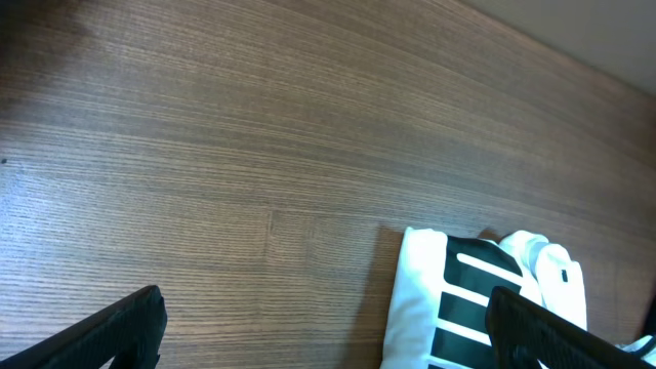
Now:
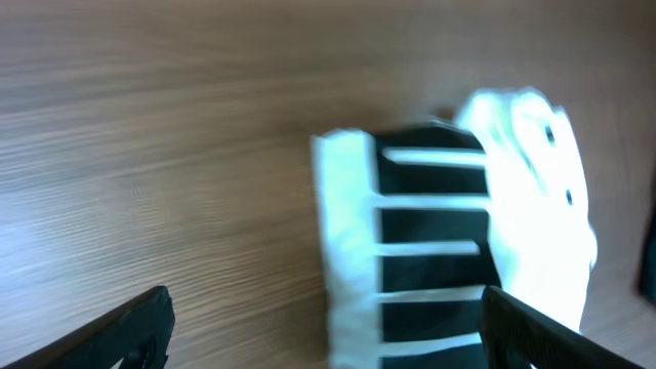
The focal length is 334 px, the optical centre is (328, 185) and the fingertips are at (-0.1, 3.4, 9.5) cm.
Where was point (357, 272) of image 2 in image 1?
[417, 334]
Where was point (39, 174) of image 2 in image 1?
[224, 192]
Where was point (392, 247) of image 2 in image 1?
[447, 323]
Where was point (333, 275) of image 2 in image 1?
[396, 331]
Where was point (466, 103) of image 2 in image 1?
[510, 236]
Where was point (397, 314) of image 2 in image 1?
out of view
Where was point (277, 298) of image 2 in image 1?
[345, 336]
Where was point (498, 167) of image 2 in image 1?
[528, 289]
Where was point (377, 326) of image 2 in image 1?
out of view
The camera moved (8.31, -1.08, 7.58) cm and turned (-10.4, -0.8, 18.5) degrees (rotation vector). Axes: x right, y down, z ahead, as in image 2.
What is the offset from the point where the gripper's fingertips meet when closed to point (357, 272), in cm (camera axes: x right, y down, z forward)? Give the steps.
Same point in image 1: (417, 334)
Lens distortion: small
With the camera's turn undone = (417, 334) rotated by (10.4, 0.8, -18.5) degrees = (448, 233)
Parallax in x = 448 - 357 = 91 px
Pixels from centre = 448 - 328 = 120 px
Depth = (focal length · move right - pixels from centre · move ahead) / parallax = (334 · 8.31 - 120 · 7.58) / 91 = (2775.54 - 909.6) / 91 = 1865.94 / 91 = 20.5 cm
Right of the camera = (x - centre x) · depth / focal length = (357 - 328) · 20.5 / 334 = 1.8 cm
Down from the camera = (y - centre y) · depth / focal length = (272 - 185) · 20.5 / 334 = 5.3 cm
Offset = (right, down, depth) - fingertips = (1.8, 5.3, 20.5) - (-0.1, 3.4, 9.5) = (1.9, 1.9, 11.0) cm
Between the fingers? no
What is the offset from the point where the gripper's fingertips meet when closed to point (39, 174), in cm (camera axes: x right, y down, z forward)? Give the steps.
Same point in image 1: (224, 192)
Lens distortion: small
With the camera's turn undone = (224, 192) rotated by (10.4, 0.8, -18.5) degrees = (227, 164)
Parallax in x = 227 - 39 = 188 px
Pixels from centre = 227 - 328 = -101 px
Depth = (focal length · move right - pixels from centre · move ahead) / parallax = (334 · 8.31 - (-101) · 7.58) / 188 = (2775.54 - (-765.58)) / 188 = 3541.12 / 188 = 18.8 cm
Right of the camera ≈ -16.5 cm
Down from the camera ≈ -0.6 cm
Offset = (right, down, depth) - fingertips = (-16.5, -0.6, 18.8) - (-0.1, 3.4, 9.5) = (-16.4, -4.0, 9.3) cm
Between the fingers? no
